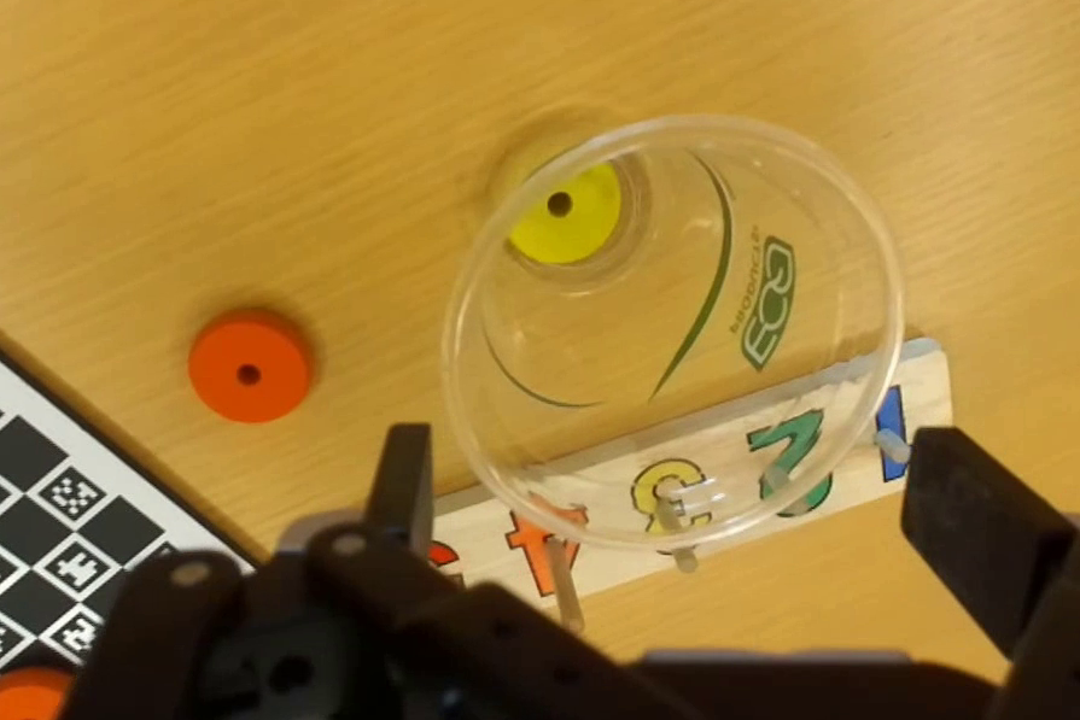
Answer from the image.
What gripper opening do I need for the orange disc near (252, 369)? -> 37mm
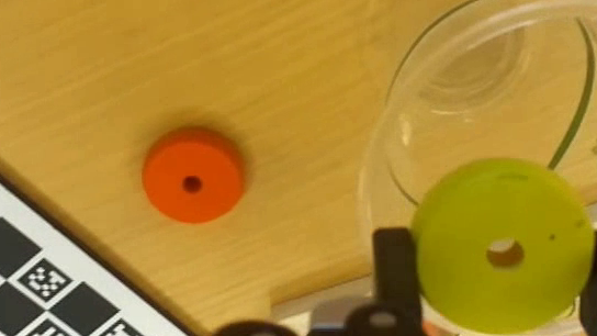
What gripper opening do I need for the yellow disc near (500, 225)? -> 35mm
